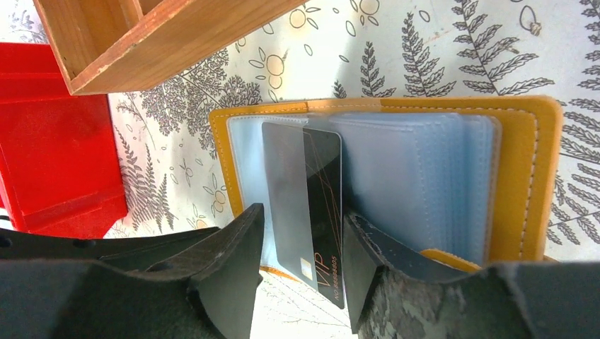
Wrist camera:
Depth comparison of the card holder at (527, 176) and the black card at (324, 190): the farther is the black card.
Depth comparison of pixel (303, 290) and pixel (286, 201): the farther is pixel (303, 290).
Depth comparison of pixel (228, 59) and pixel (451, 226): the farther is pixel (228, 59).
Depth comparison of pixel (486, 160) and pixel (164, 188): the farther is pixel (164, 188).
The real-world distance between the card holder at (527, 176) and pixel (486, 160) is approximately 1.3 centimeters.
